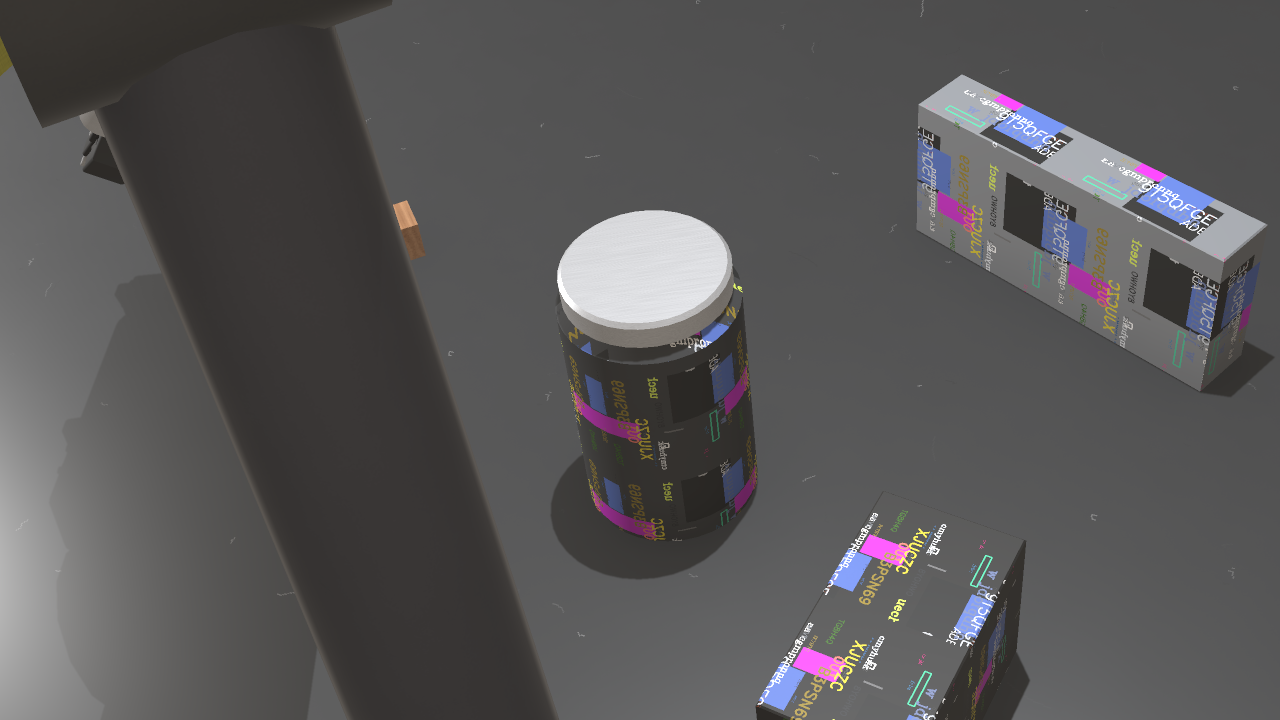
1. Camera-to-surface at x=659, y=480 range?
about 79.5 centimeters
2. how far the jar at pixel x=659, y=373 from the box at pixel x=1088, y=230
about 26.0 centimeters
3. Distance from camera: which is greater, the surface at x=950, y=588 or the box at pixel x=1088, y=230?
the box at pixel x=1088, y=230
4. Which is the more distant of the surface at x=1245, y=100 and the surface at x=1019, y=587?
the surface at x=1245, y=100
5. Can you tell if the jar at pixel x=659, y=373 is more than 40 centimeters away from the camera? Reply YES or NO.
YES
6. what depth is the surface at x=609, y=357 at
about 74.4 centimeters
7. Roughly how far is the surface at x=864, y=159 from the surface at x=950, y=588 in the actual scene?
about 39.1 centimeters
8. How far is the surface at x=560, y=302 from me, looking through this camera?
about 77.0 centimeters
